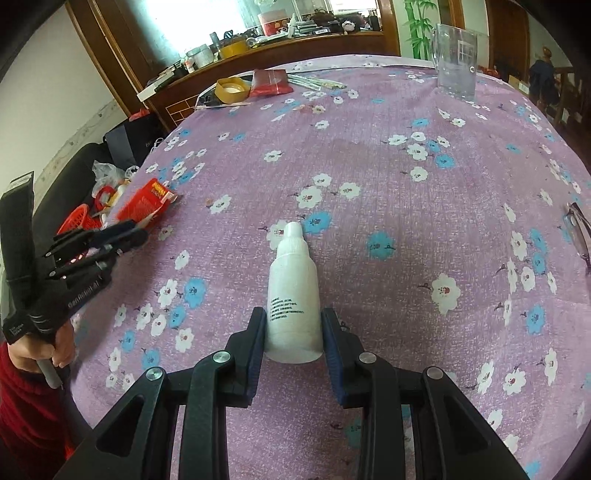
(1) Before I pick it up, is the small white bottle located at column 294, row 329 wider than 0.6 inches?
Solution: Yes.
(2) Along the viewing direction, how far away is the small white bottle located at column 294, row 329?
Solution: 3.9 inches.
